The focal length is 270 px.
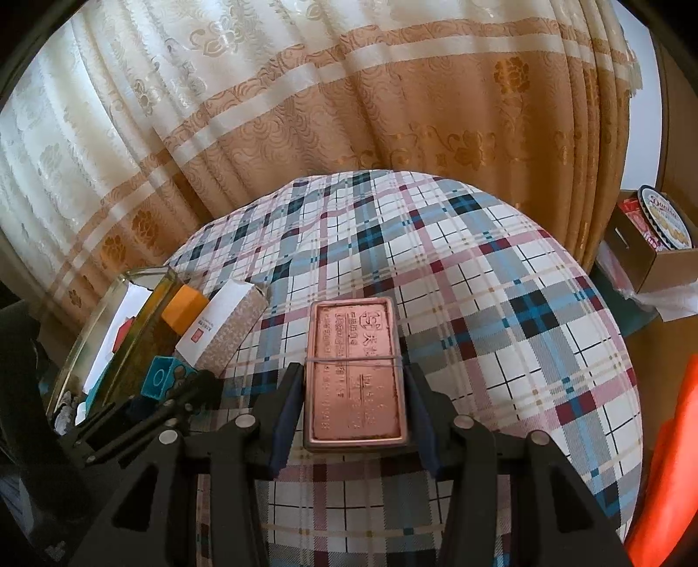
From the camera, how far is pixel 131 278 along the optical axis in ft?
0.97

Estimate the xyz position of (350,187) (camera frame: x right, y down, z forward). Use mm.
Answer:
(-2, -121, 270)

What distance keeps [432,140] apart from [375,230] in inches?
13.14

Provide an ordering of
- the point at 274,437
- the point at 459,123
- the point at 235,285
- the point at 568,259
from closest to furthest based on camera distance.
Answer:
the point at 274,437 → the point at 568,259 → the point at 235,285 → the point at 459,123

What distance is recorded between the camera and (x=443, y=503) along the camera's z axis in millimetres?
81

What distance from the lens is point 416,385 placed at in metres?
0.10

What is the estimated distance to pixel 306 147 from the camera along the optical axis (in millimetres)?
334

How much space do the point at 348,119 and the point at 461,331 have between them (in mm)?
353

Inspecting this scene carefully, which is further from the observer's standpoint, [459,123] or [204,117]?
[459,123]

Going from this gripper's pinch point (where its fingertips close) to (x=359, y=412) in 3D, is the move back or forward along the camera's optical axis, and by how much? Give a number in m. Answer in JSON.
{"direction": "back", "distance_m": 0.029}

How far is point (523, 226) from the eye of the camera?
0.15 meters

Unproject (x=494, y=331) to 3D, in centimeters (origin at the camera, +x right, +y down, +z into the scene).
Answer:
(7.1, 1.6, 12.0)

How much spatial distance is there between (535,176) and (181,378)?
2.125ft

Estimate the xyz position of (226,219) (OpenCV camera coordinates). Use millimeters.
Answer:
(-186, -121, 354)

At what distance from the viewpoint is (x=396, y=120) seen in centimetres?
32.1

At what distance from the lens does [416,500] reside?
0.284 feet

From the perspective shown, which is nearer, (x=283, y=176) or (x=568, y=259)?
(x=568, y=259)

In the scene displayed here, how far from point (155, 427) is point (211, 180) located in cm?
41.9

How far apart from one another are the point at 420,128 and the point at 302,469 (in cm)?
50.1

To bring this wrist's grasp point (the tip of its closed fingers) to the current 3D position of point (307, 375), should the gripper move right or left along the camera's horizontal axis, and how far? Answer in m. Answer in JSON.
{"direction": "left", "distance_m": 0.020}

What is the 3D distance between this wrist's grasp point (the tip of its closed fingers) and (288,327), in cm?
7.3

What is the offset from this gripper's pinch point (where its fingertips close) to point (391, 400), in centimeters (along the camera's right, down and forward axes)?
(1.4, 0.3, -2.8)

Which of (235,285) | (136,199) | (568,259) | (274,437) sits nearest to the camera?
(274,437)

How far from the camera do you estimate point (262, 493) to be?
11.1 centimetres

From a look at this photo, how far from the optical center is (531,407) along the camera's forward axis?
9.0cm

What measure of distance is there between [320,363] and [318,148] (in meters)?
0.32

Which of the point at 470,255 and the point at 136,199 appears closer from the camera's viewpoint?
the point at 470,255
